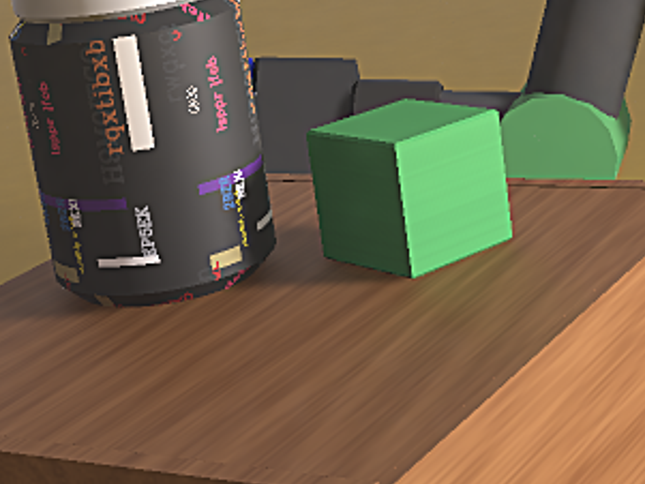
The estimated depth of the jar at (142, 118) from the camera is 20.1 in.
The estimated depth of the spot at pixel (91, 198) from the camera is 20.5 in.
The estimated depth of the spot at pixel (144, 3) from the camera is 19.9 in.
The estimated depth of the spot at pixel (568, 131) from the camera is 39.0 in.
The estimated depth of the spot at pixel (311, 28) from the camera is 99.5 in.
The estimated depth of the spot at pixel (211, 35) from the camera is 20.3 in.
The depth of the spot at pixel (140, 204) is 20.4 in.
